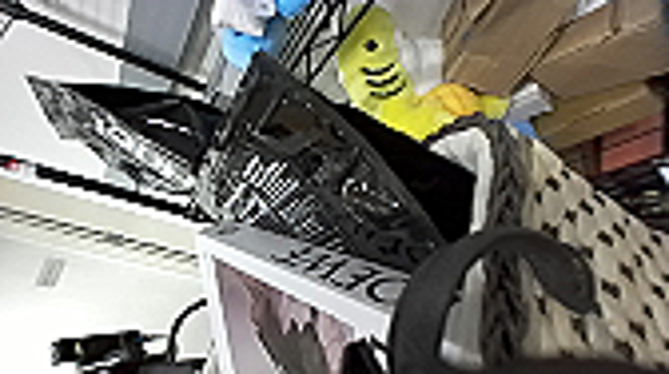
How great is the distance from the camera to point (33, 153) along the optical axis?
3.790ft

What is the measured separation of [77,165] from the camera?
123.6cm

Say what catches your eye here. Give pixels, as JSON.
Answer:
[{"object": "dark loop handle", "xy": [479, 280]}]

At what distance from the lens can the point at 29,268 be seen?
81.88 inches

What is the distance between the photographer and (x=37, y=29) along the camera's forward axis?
0.759m
